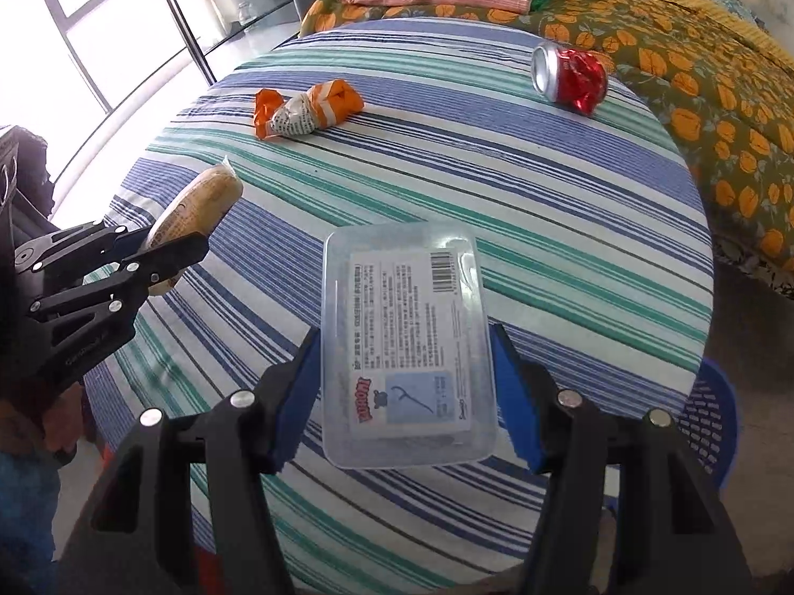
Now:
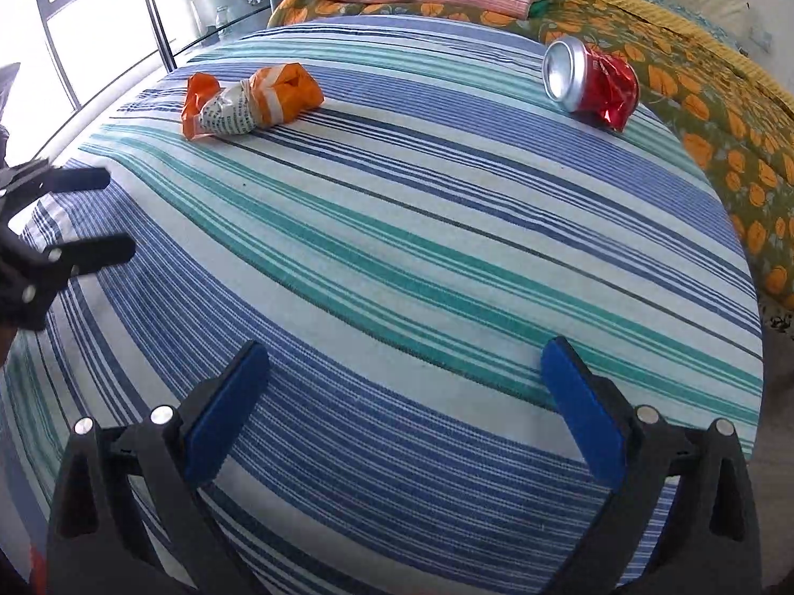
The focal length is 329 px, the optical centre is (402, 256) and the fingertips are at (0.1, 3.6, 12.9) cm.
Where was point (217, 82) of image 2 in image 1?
[280, 95]
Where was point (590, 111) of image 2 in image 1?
[566, 101]
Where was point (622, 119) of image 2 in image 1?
[590, 106]
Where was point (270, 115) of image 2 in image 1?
[326, 120]
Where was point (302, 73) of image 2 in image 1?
[346, 87]
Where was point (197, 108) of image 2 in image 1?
[267, 116]
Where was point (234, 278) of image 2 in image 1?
[322, 233]
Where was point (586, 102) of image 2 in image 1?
[561, 95]
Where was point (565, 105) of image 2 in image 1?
[547, 97]
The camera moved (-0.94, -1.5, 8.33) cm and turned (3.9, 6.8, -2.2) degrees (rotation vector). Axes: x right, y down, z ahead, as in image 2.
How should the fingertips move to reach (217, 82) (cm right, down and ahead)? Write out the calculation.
Same point in image 1: (280, 95)
Lens distortion: too large to triangulate
Depth ≈ 19.3 cm
Right of the camera ≈ -14.0 cm
Down from the camera ≈ -13.1 cm
From the fingertips = (right, down, depth) - fingertips = (-14.0, -13.1, 19.3) - (0.1, 3.6, 12.9) = (-14.1, -16.7, 6.4) cm
Would closing now pinch that exact spot? no
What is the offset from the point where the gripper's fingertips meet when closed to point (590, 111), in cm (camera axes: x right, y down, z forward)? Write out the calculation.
Same point in image 1: (566, 101)
Lens distortion: large, but it mostly cancels out here
Without the rotation = (566, 101) rotated by (-3.9, -6.8, 2.2) degrees = (521, 140)
Disparity in x = 521 - 590 = -69 px
Pixels from centre = 521 - 402 = 119 px
Depth = (focal length × move right - pixels from centre × move ahead) / disparity = (329 × (-0.94) - 119 × 8.33) / (-69) = (-309.26 - 991.27) / (-69) = -1300.53 / (-69) = 18.8 cm
Right of the camera ≈ 13.3 cm
Down from the camera ≈ -10.3 cm
From the fingertips = (right, down, depth) - fingertips = (13.3, -10.3, 18.8) - (0.1, 3.6, 12.9) = (13.2, -13.9, 5.9) cm
Would closing now pinch that exact spot? no
